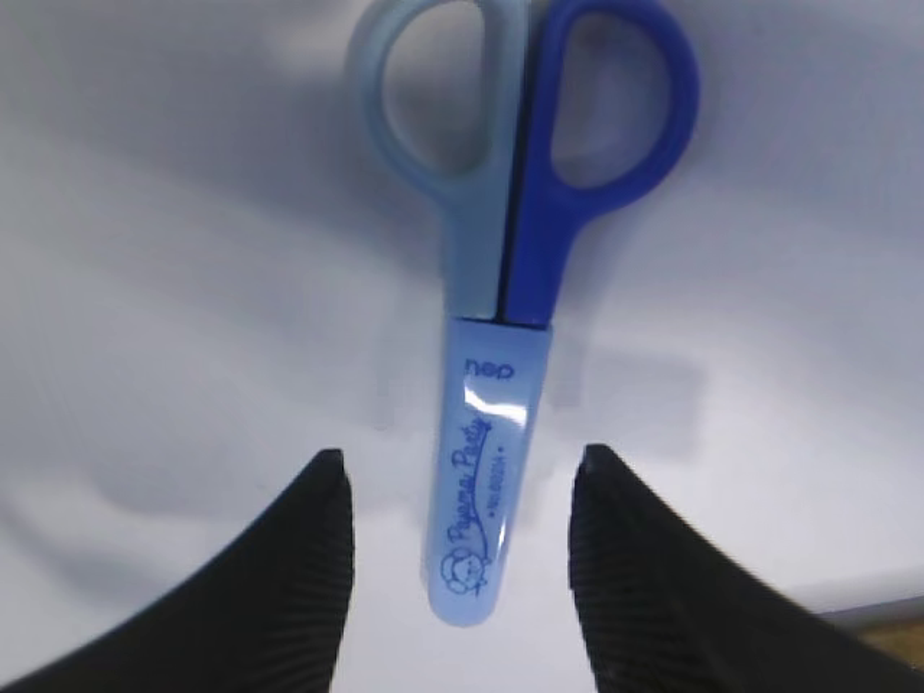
1. how far to the blue scissors located at 506,288 from the fingertips
Measure in mm.
32
